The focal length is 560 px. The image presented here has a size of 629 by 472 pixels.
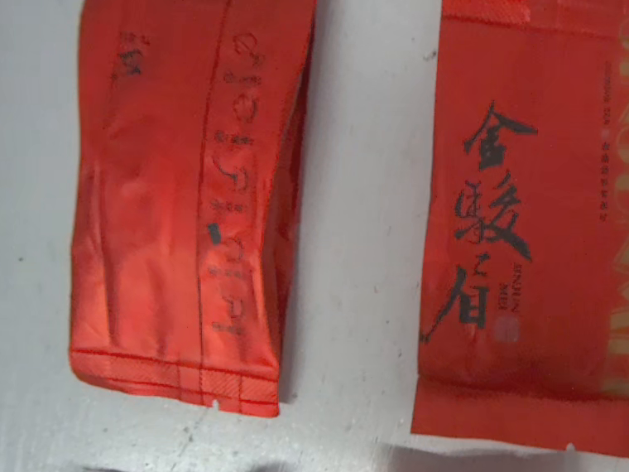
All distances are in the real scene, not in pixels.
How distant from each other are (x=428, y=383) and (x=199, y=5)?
0.10 metres

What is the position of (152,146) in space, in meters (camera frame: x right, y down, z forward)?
(-0.035, -0.019, 0.145)

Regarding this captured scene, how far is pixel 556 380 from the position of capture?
0.12 m

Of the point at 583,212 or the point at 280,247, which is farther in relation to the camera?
the point at 280,247

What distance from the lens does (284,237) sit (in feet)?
0.49

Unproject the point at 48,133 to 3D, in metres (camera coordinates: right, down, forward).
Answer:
(-0.064, -0.024, 0.167)

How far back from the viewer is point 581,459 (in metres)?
0.13

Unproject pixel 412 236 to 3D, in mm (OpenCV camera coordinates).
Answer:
(26, 0, 143)

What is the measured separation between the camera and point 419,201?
14.2 cm

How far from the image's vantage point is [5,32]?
16.9cm

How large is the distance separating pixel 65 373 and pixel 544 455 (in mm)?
128

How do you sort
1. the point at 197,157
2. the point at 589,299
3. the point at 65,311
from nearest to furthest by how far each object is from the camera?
1. the point at 589,299
2. the point at 197,157
3. the point at 65,311

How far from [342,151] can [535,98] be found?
1.98 inches

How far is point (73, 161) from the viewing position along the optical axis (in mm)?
165

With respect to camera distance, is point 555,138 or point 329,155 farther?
point 329,155

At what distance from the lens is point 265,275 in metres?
0.14

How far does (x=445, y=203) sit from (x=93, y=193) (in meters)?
0.08

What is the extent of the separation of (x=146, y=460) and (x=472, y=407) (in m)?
0.09

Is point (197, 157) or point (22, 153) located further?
point (22, 153)

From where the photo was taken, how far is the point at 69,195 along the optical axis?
0.542 feet

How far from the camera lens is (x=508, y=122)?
0.419 ft

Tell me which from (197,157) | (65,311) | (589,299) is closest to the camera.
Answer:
(589,299)
